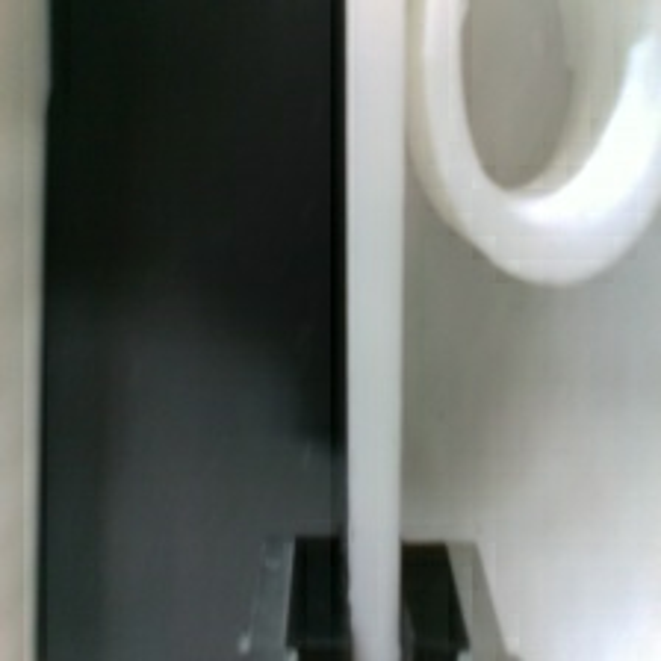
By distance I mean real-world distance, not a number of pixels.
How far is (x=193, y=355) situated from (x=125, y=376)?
0.016 meters

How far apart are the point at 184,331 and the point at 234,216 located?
0.019 meters

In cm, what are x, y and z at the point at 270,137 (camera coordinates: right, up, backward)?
(-1.4, 2.3, -9.9)

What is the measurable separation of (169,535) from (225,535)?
0.044 feet

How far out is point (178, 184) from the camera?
10.0cm

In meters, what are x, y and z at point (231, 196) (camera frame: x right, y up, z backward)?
(-0.022, 0.016, -0.100)

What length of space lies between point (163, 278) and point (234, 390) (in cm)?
2.1

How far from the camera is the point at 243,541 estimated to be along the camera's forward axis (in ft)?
0.363

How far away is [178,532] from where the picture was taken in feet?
0.363

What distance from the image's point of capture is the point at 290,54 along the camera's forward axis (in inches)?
3.82

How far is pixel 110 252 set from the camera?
0.338 ft

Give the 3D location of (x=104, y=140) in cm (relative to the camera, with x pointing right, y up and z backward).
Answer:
(-4.9, 2.2, -10.0)

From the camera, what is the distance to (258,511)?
0.110 metres

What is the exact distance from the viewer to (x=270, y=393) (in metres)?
0.106

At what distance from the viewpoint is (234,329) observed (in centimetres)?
10.4

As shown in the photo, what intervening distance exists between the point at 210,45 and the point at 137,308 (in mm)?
36

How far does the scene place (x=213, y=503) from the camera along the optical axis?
11.0cm
